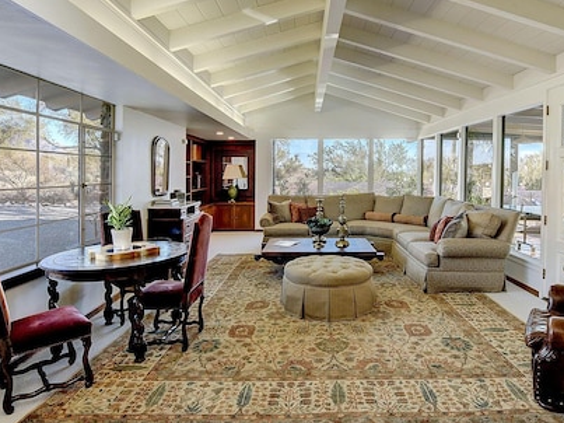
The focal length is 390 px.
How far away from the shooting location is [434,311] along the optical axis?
12.6ft

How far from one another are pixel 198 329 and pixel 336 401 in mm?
1570

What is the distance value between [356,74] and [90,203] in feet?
15.1

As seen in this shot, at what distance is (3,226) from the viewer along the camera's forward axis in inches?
129

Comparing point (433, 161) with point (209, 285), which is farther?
point (433, 161)

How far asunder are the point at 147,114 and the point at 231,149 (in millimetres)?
4339

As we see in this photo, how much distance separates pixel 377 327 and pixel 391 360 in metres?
0.64

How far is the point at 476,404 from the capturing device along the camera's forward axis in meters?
2.28

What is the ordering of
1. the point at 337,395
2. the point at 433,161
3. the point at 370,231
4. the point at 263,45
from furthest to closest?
the point at 433,161 → the point at 370,231 → the point at 263,45 → the point at 337,395

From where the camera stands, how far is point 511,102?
4.74 m

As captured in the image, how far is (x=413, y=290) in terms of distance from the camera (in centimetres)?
453

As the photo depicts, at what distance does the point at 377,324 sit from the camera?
3.54 meters

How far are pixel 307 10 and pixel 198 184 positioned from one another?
6.03 m

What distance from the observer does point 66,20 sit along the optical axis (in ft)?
7.68

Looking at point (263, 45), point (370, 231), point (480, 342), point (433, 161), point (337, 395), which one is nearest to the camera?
point (337, 395)

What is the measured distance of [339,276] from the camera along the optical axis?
3650 millimetres

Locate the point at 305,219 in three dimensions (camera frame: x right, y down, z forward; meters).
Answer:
(0.45, 0.13, 6.93)

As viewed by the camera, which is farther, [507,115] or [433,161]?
[433,161]

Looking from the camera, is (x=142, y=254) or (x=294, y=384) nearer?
(x=294, y=384)

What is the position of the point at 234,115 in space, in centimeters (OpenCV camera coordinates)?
(-89, -185, 754)

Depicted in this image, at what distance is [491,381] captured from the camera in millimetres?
2509

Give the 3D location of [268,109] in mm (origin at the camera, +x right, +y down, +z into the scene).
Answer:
(-293, -2356, 9018)

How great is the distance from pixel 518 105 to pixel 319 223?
2.90 meters
